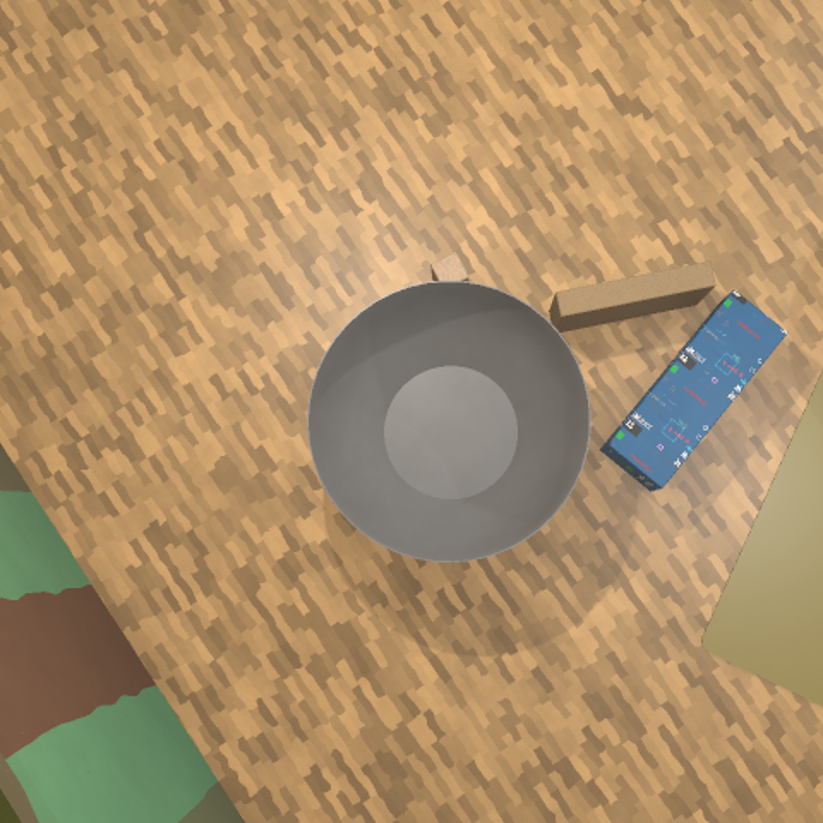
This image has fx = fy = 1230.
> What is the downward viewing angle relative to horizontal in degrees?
84°
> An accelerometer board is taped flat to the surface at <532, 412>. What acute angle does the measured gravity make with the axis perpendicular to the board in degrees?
52°
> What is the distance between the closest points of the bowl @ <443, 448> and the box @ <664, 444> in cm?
3 cm
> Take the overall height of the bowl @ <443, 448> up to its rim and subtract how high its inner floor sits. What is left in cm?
13 cm
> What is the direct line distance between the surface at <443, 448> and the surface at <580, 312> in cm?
19 cm
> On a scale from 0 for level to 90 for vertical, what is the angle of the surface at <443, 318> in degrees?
63°
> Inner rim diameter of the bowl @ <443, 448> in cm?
24 cm
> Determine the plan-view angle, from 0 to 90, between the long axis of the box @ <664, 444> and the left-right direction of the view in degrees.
50°
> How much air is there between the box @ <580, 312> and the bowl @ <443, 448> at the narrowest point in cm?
2 cm
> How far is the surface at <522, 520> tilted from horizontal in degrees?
68°
